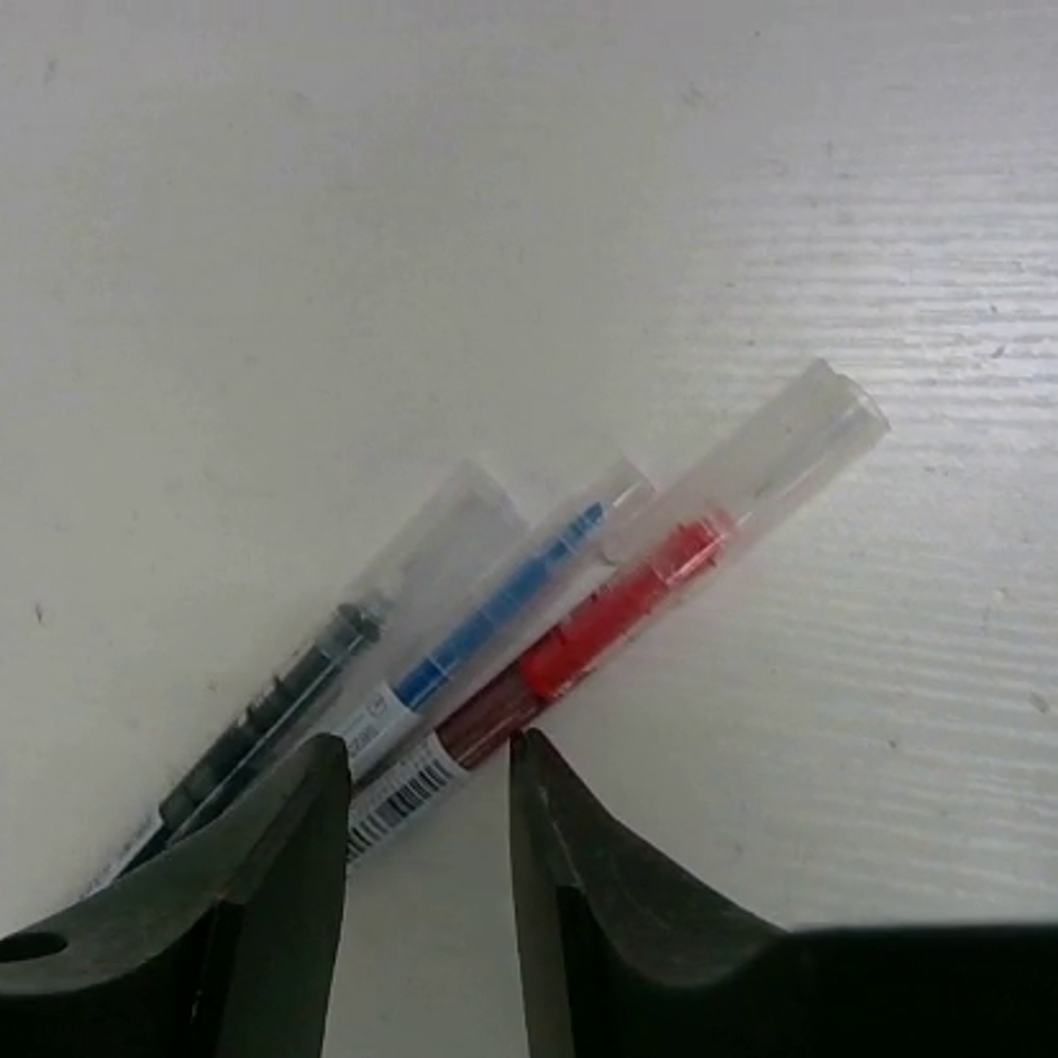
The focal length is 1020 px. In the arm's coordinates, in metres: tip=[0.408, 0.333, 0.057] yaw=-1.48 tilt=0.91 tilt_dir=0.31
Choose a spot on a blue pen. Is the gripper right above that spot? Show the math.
Blue pen: pixel (523, 587)
Going straight down, the gripper lands at: (464, 739)
Error right in the image ≈ 0.009 m
Error up in the image ≈ 0.024 m
Image right, in the arm's axes = (cos(yaw), sin(yaw)) = (cos(-1.48), sin(-1.48)) = (0.091, -0.996)
Image up, in the arm's axes = (-sin(yaw), cos(yaw)) = (0.996, 0.091)
Move = error right × image right + error up × image up = 0.009 × (0.091, -0.996) + 0.024 × (0.996, 0.091) = (0.025, -0.007) m
Goal = tip + move = (0.408, 0.333) + (0.025, -0.007) = (0.433, 0.326) m
Distance to move = √(0.025² + (-0.007)²) = 0.026 m
Lined up (within 0.02 m)? 0.026 ≥ 0.02, so no
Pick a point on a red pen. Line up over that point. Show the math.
Red pen: pixel (821, 423)
Going straight down, the gripper lands at: (464, 739)
Error right in the image ≈ 0.057 m
Error up in the image ≈ 0.048 m
Image right, in the arm's axes = (cos(yaw), sin(yaw)) = (cos(-1.48), sin(-1.48)) = (0.091, -0.996)
Image up, in the arm's axes = (-sin(yaw), cos(yaw)) = (0.996, 0.091)
Move = error right × image right + error up × image up = 0.057 × (0.091, -0.996) + 0.048 × (0.996, 0.091) = (0.053, -0.052) m
Goal = tip + move = (0.408, 0.333) + (0.053, -0.052) = (0.461, 0.281) m
Distance to move = √(0.053² + (-0.052)²) = 0.074 m
Lined up to begin with (within 0.02 m)? 0.074 ≥ 0.02, so no
